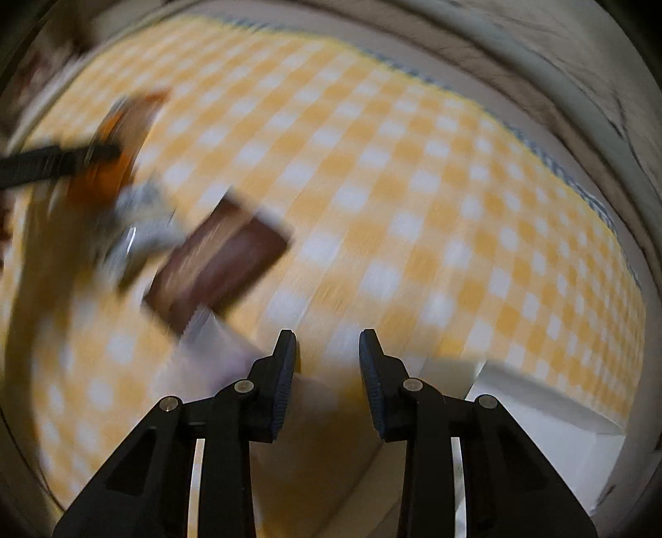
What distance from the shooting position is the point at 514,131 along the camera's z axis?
190mm

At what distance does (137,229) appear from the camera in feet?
0.389

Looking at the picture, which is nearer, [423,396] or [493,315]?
[423,396]

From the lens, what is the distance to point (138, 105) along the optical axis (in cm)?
15.0

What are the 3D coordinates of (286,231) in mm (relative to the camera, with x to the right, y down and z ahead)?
(-22, -23, 139)

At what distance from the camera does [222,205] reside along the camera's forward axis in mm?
136

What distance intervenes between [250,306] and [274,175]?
0.082 meters

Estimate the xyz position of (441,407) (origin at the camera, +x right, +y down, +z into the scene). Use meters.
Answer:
(0.035, 0.041, 0.064)

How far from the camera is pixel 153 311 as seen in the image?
4.53 inches

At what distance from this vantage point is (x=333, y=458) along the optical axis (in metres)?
0.109

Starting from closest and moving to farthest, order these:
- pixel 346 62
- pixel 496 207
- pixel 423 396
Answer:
pixel 423 396
pixel 496 207
pixel 346 62

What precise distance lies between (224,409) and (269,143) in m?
0.159

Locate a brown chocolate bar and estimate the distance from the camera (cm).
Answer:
(219, 265), 12.5 cm

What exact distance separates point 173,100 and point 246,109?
0.078 meters

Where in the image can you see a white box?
[538, 410]

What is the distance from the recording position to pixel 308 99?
170mm

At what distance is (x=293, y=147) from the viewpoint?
0.511 ft

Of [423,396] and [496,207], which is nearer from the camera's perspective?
[423,396]

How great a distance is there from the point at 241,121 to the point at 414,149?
0.130 metres
